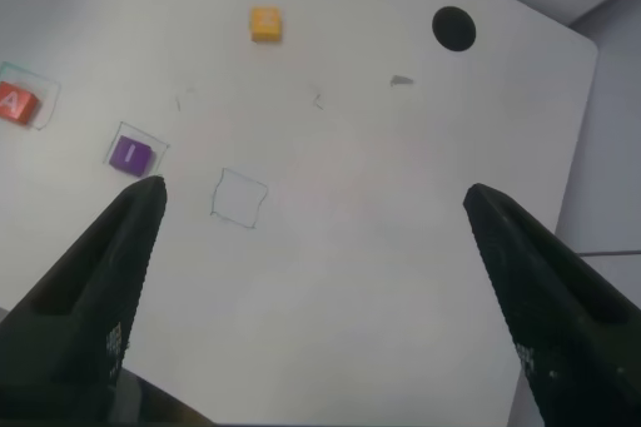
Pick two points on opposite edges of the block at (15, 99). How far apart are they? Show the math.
Actual size ≈ 3.1 cm
Endpoints: (5, 118), (21, 88)
Size in pixels = sqrt((21 - 5)^2 + (118 - 88)^2) = 34 px
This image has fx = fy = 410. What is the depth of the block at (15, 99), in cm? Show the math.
Depth = focal length * actual size / size in pixels = 410 * 3.1 / 34 = 37.4 cm
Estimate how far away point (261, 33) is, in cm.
42.8
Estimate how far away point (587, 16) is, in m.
0.56
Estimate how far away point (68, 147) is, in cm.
39.1
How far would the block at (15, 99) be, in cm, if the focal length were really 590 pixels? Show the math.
Depth = focal length * actual size / size in pixels = 590 * 3.1 / 34 = 53.8 cm
